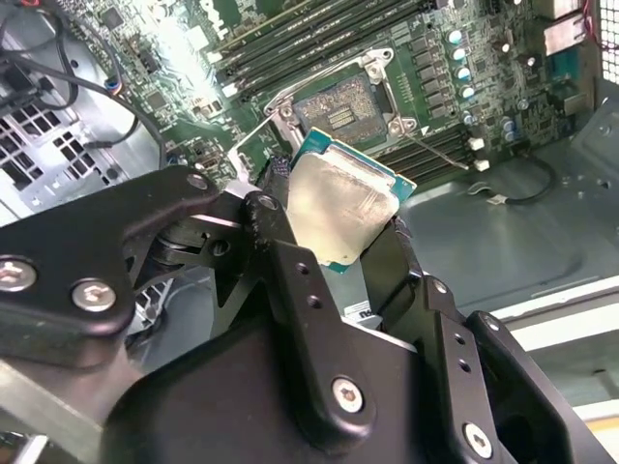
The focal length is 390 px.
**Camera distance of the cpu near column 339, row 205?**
143 millimetres

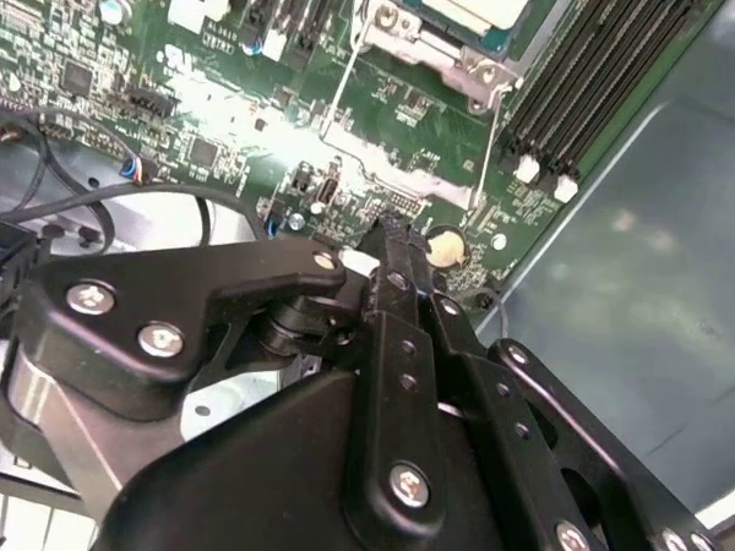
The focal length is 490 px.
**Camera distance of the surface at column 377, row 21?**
186 millimetres

